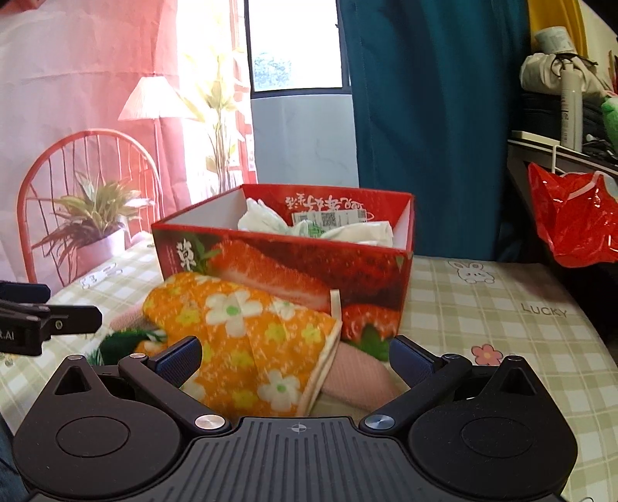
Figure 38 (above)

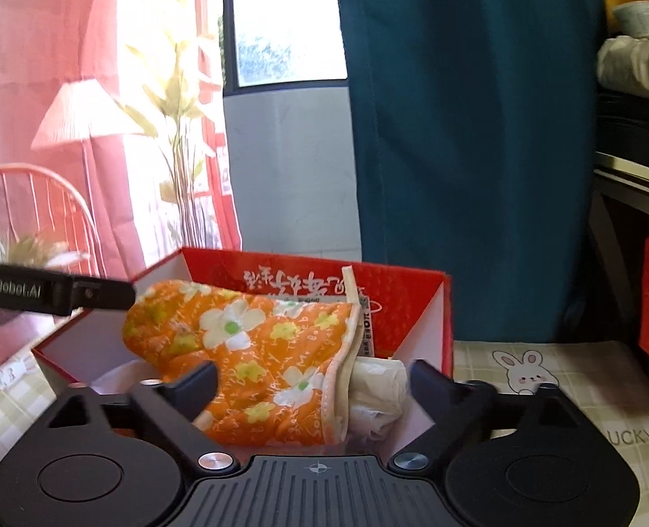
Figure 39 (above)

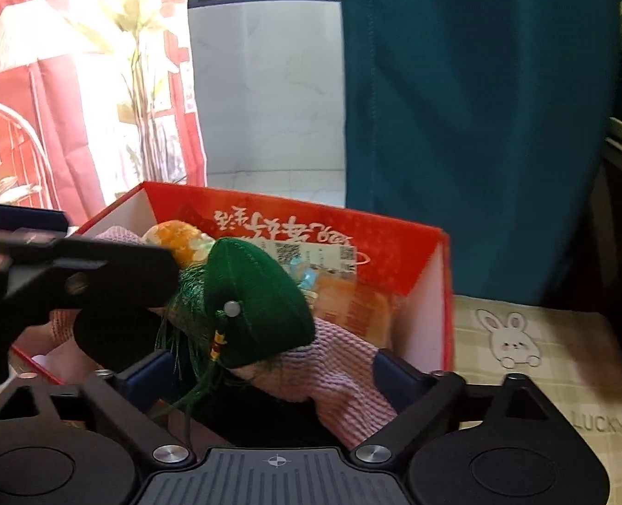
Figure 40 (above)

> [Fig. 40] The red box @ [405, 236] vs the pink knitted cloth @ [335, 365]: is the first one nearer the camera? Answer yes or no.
no
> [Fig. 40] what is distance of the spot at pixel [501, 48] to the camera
22.9 centimeters
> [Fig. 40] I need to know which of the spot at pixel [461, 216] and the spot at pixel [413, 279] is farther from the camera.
the spot at pixel [461, 216]
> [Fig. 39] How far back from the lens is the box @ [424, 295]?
30.0 centimeters
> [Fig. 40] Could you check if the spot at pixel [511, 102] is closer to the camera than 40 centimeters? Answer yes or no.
yes
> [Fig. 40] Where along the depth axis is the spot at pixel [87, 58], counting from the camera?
48.2 centimeters
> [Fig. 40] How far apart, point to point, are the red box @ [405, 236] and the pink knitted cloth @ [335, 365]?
14.1 centimeters
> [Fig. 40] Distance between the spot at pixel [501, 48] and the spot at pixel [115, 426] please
34.9 centimeters
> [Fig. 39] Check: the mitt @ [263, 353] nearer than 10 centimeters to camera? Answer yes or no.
no
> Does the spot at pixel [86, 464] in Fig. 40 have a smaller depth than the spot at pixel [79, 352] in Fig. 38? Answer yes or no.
yes
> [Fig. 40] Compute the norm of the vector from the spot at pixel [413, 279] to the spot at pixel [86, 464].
28.6 centimeters
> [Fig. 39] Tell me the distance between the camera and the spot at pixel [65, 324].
22.4 centimeters
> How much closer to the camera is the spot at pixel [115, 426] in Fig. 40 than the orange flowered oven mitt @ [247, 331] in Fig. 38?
19.2 centimeters
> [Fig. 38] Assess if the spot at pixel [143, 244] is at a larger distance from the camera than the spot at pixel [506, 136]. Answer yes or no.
yes
